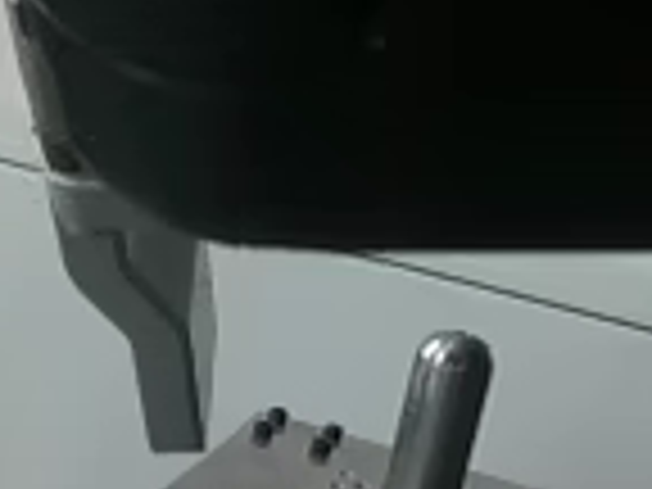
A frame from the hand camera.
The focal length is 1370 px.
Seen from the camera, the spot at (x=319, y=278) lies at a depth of 45.7 inches.
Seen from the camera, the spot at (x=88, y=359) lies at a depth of 48.1 inches.
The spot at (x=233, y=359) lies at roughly 46.8 inches from the camera.
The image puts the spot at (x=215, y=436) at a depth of 47.2 inches.
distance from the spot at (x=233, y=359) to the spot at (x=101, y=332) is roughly 4.8 inches
